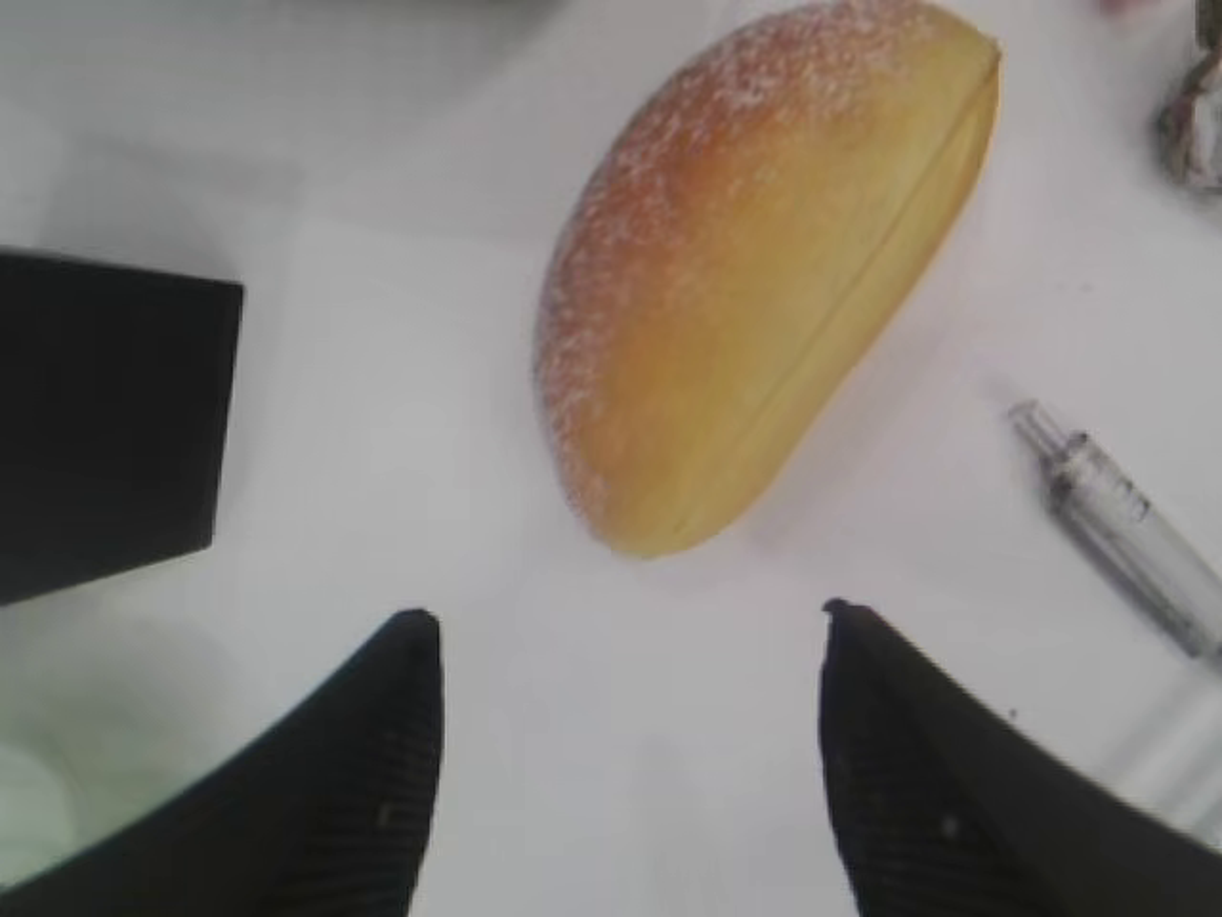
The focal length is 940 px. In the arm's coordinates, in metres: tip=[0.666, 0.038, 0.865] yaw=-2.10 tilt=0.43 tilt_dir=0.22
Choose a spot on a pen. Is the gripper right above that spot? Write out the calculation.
Pen: pixel (1114, 520)
Where the gripper would land: (753, 542)
Gap right in the picture ≈ 0.072 m
Gap up in the picture ≈ 0.011 m
Picture right, in the arm's axes = (cos(yaw), sin(yaw)) = (cos(-2.10), sin(-2.10)) = (-0.505, -0.863)
Picture up, in the arm's axes = (-sin(yaw), cos(yaw)) = (0.863, -0.505)
Move = gap right * picture right + gap up * picture up = 0.072 * (-0.505, -0.863) + 0.011 * (0.863, -0.505) = (-0.027, -0.068) m
New position = tip + move = (0.666, 0.038) + (-0.027, -0.068) = (0.639, -0.030) m
Length of the move = sqrt((-0.027)^2 + (-0.068)^2) = 0.073 m
Lined up (within 0.02 m)? 0.073 >= 0.02, so no
